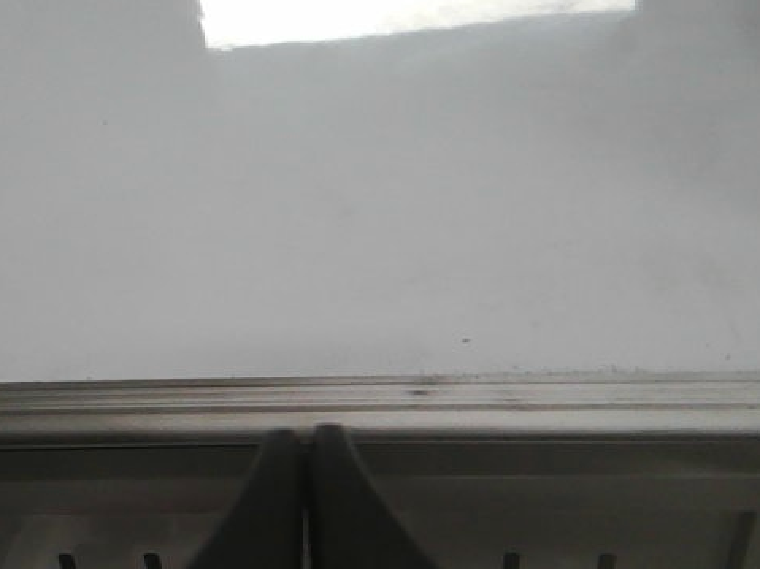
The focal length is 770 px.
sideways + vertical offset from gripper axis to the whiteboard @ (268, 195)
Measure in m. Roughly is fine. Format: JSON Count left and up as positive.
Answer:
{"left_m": 0.01, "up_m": 0.00}
